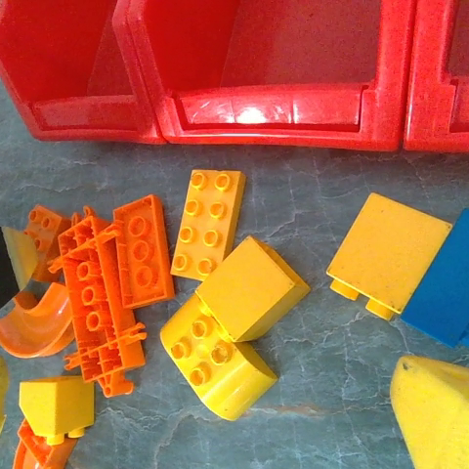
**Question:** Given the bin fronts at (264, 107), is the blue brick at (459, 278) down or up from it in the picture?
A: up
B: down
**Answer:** B

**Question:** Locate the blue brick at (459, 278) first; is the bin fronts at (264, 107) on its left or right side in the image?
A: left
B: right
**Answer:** A

